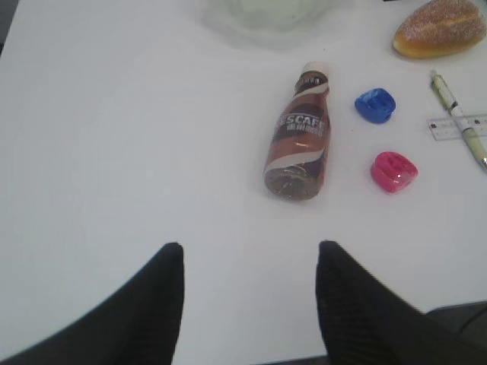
<question>Am I, at my fingertips, closer than 76 cm to the bread?</question>
<answer>Yes</answer>
